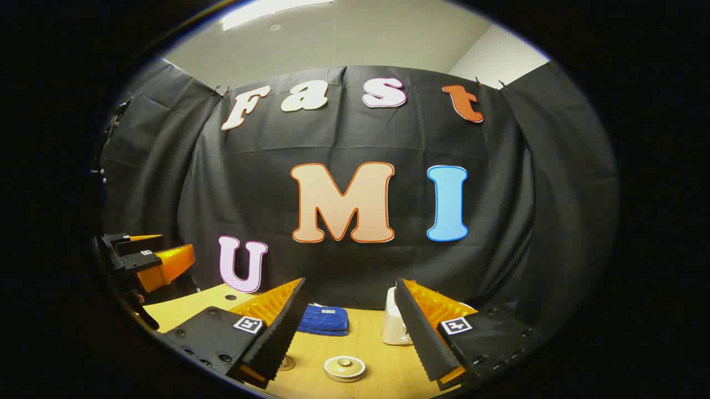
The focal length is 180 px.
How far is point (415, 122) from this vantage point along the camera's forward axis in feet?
2.093

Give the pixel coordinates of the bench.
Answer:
[377,354]

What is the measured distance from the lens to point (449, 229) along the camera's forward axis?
1.891 feet

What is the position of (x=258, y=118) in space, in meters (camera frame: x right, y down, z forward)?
(-0.493, -0.492, 0.696)

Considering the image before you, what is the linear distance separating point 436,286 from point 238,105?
4.759ft

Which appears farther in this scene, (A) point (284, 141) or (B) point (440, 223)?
(A) point (284, 141)

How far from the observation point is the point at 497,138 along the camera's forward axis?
579 mm

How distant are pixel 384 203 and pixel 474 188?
0.367 m

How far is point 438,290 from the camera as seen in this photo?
545 mm

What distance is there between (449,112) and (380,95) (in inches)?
13.09

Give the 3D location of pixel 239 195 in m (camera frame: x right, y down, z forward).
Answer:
(-0.497, -0.044, 0.644)

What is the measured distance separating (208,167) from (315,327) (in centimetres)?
93.5

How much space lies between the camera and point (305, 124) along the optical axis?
675 millimetres

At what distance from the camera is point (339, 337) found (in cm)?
40.4

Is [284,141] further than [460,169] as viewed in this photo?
Yes

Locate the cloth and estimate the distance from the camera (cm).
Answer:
(324, 320), 46.0 cm

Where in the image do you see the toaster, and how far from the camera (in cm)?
(395, 324), 34.4 cm

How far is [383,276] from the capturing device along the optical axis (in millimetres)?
607

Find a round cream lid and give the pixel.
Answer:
(344, 368)

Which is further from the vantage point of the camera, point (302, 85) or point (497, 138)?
point (302, 85)

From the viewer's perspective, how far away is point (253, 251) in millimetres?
627
